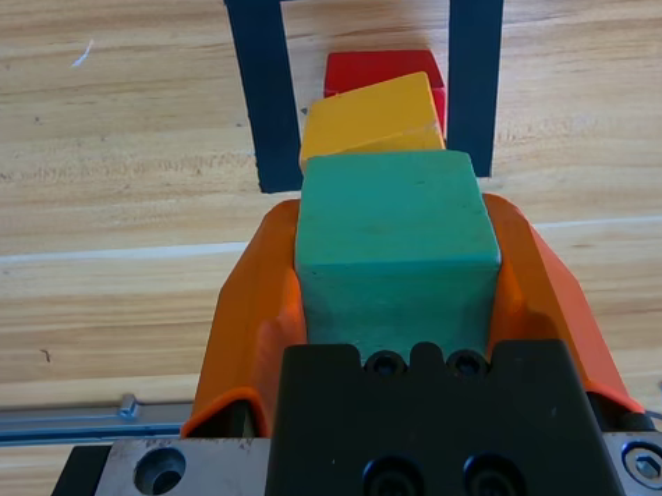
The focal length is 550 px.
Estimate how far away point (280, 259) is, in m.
0.110
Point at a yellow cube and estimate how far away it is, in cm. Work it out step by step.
Position in the image: (386, 116)
Edges: (305, 128), (433, 110)
Apparent size = √((433 − 305)² + (128 − 110)²) = 129 px
True size ≈ 3.8 cm
Distance from the camera = focal length × true size / apparent size = 550 × 3.8 / 129 = 16.2 cm
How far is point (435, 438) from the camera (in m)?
0.066
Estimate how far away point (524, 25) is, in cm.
20.6
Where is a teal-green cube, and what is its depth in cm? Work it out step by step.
Position in the image: (395, 244)
Edges: (295, 260), (499, 252)
Apparent size = √((499 − 295)² + (260 − 252)²) = 204 px
True size ≈ 4.0 cm
Distance from the camera = focal length × true size / apparent size = 550 × 4.0 / 204 = 10.8 cm
